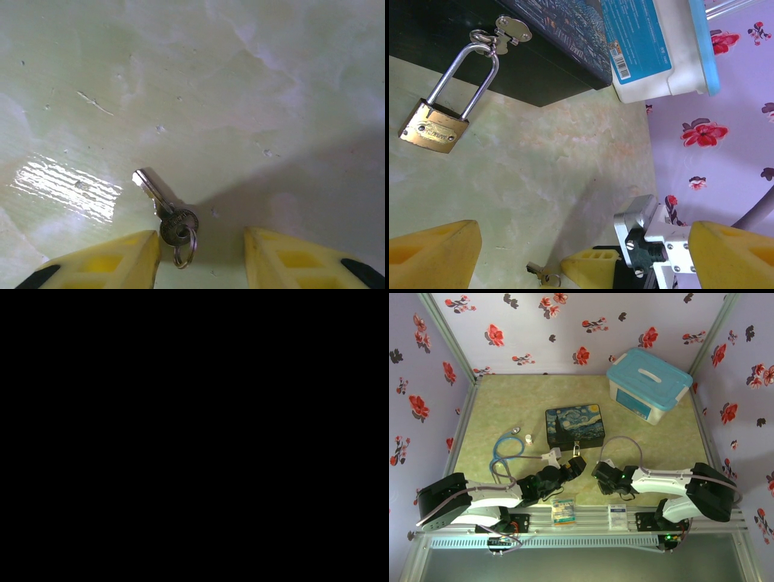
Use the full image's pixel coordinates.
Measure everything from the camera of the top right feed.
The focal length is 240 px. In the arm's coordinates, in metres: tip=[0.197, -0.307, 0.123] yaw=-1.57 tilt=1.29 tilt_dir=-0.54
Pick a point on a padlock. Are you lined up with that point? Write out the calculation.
Padlock: at (433, 130)
Going straight down, the gripper lands at: (430, 229)
Gap right in the picture ≈ -0.026 m
Gap up in the picture ≈ 0.053 m
Picture right, in the arm's axes = (cos(yaw), sin(yaw)) = (cos(-1.57), sin(-1.57)) = (0.001, -1.000)
Picture up, in the arm's axes = (-sin(yaw), cos(yaw)) = (1.000, 0.001)
Move = gap right * picture right + gap up * picture up = -0.026 * (0.001, -1.000) + 0.053 * (1.000, 0.001) = (0.053, 0.026) m
New position = tip + move = (0.197, -0.307) + (0.053, 0.026) = (0.250, -0.281) m
Length of the move = sqrt(0.053^2 + 0.026^2) = 0.059 m
Lined up (within 0.02 m)? 0.059 >= 0.02, so no
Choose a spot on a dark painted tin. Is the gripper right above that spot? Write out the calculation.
Dark painted tin: at (557, 36)
Going straight down, the gripper lands at: (430, 229)
Gap right in the picture ≈ -0.003 m
Gap up in the picture ≈ 0.116 m
Picture right, in the arm's axes = (cos(yaw), sin(yaw)) = (cos(-1.57), sin(-1.57)) = (0.001, -1.000)
Picture up, in the arm's axes = (-sin(yaw), cos(yaw)) = (1.000, 0.001)
Move = gap right * picture right + gap up * picture up = -0.003 * (0.001, -1.000) + 0.116 * (1.000, 0.001) = (0.116, 0.003) m
New position = tip + move = (0.197, -0.307) + (0.116, 0.003) = (0.313, -0.304) m
Length of the move = sqrt(0.116^2 + 0.003^2) = 0.116 m
Lined up (within 0.02 m)? 0.116 >= 0.02, so no
